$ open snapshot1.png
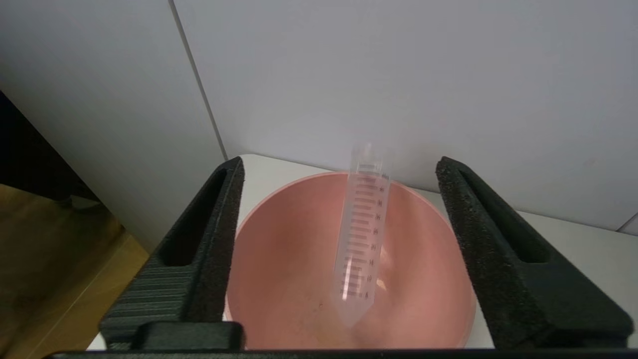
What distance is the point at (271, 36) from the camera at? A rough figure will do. around 0.25 m
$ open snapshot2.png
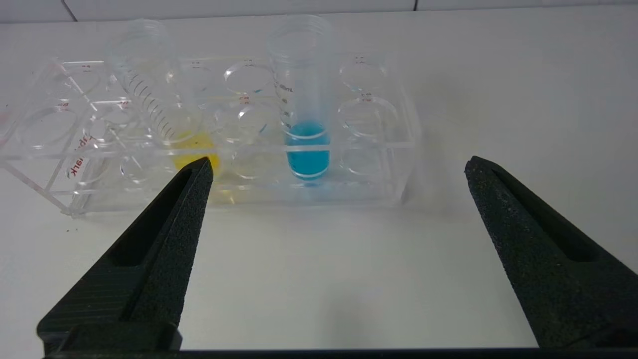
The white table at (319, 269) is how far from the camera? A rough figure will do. around 0.21 m
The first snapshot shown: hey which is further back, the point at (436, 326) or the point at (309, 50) the point at (309, 50)
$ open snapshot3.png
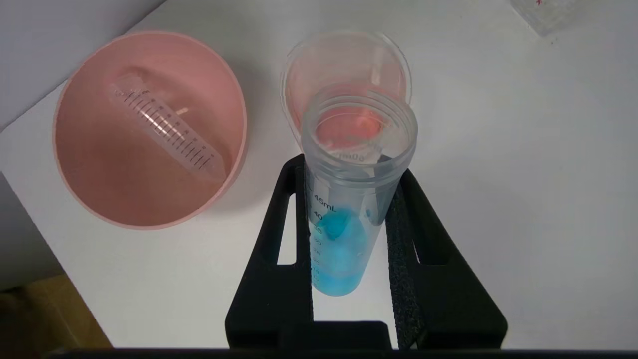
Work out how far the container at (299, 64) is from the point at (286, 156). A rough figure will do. around 0.12 m
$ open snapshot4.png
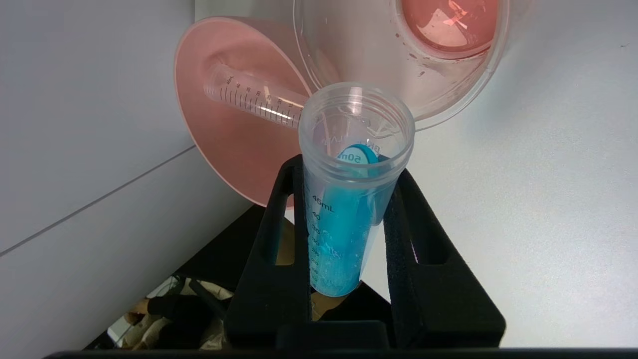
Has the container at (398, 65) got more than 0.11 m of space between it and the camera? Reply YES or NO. YES
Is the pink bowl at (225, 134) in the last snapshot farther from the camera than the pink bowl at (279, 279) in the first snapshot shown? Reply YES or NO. YES
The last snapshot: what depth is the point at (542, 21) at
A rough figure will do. around 0.17 m
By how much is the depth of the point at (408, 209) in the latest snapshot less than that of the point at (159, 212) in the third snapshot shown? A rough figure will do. 0.16 m
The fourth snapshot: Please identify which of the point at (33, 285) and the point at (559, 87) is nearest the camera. the point at (559, 87)
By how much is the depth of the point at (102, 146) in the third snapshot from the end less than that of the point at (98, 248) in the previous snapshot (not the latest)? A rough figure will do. 0.05 m
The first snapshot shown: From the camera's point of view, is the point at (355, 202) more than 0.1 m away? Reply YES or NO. YES
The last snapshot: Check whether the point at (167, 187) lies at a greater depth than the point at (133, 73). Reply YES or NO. YES
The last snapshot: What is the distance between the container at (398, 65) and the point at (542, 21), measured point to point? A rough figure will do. around 0.09 m
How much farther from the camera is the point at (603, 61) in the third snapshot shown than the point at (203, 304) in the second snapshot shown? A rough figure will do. 0.09 m
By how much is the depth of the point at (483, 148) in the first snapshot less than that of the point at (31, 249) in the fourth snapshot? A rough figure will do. 0.05 m
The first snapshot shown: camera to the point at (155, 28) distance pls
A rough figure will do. around 0.28 m
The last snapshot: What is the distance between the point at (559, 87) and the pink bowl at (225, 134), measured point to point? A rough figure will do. around 0.25 m
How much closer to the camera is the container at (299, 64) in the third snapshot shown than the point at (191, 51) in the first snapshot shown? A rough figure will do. 0.08 m
